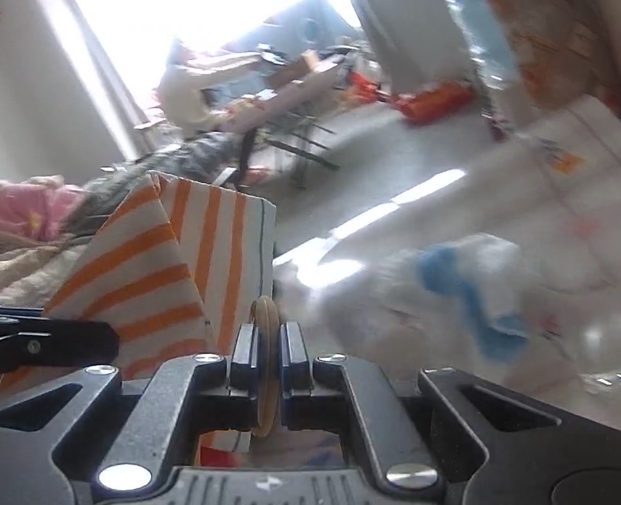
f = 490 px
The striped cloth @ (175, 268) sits 18.2 cm from the camera.
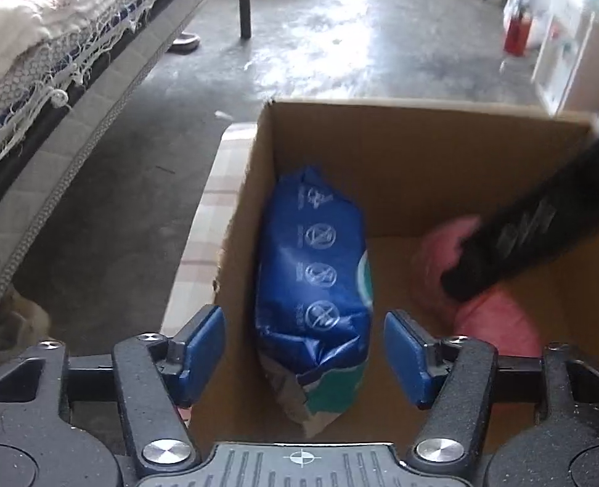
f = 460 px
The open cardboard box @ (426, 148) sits 27.7 cm from the camera.
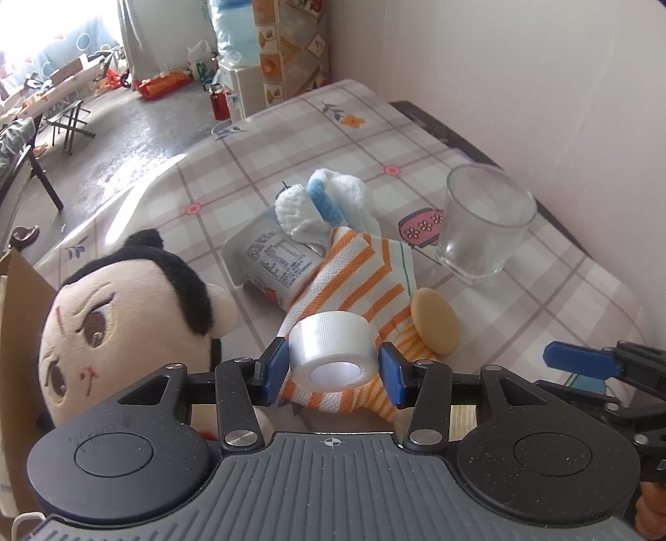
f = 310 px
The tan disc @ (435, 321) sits 21.3 cm from the camera.
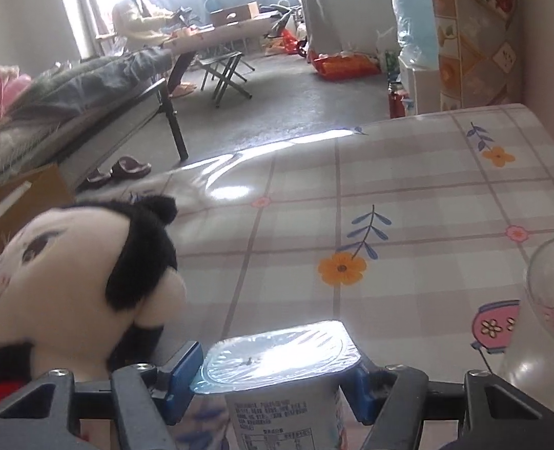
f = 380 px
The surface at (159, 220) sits 23.4 cm from the camera.
